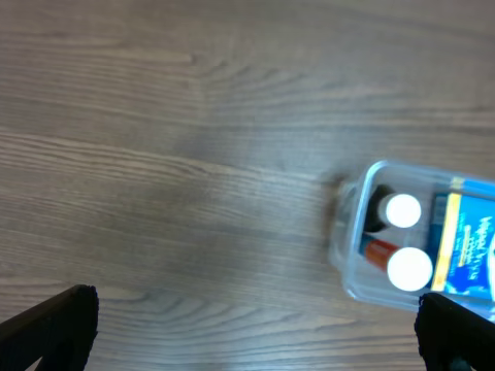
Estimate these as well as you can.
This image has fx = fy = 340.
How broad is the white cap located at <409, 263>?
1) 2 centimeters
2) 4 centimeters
2)

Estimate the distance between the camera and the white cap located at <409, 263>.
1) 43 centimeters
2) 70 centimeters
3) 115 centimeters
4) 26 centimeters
4)

